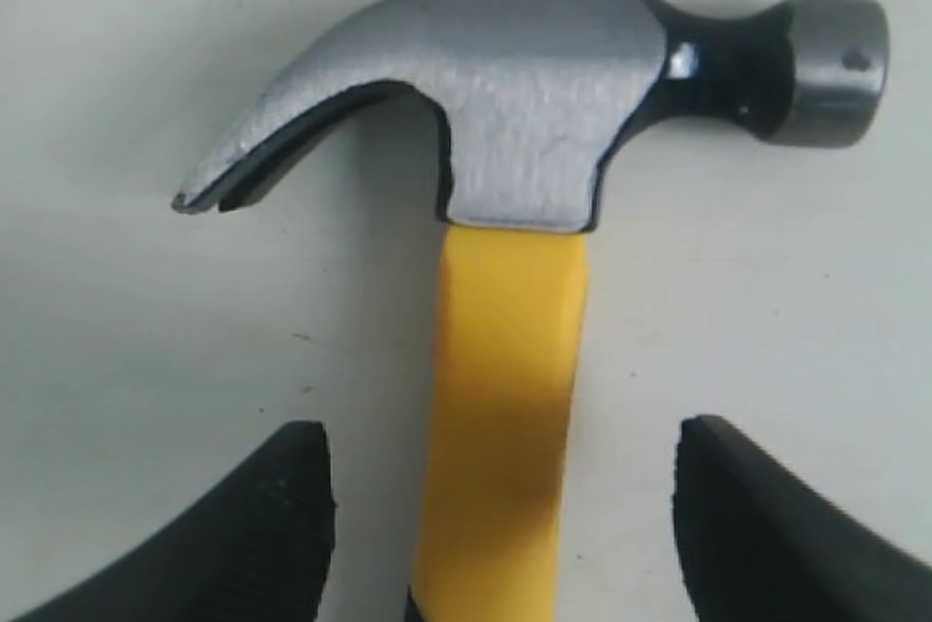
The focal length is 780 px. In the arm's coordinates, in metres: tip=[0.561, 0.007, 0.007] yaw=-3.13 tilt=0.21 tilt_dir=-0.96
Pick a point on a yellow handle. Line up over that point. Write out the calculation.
Yellow handle: at (499, 434)
Spot straight below the gripper: (508, 468)
Gap right in the image ≈ -0.002 m
Gap up in the image ≈ 0.005 m
Image right, in the arm's axes = (cos(yaw), sin(yaw)) = (cos(-3.13), sin(-3.13)) = (-1.000, -0.012)
Image up, in the arm's axes = (-sin(yaw), cos(yaw)) = (0.012, -1.000)
Move = gap right * image right + gap up * image up = -0.002 * (-1.000, -0.012) + 0.005 * (0.012, -1.000) = (0.002, -0.005) m
Goal = tip + move = (0.561, 0.007) + (0.002, -0.005) = (0.563, 0.002) m
Length of the move = sqrt(0.002^2 + (-0.005)^2) = 0.005 m
Lined up to begin with (within 0.02 m)? 0.005 < 0.02, so yes
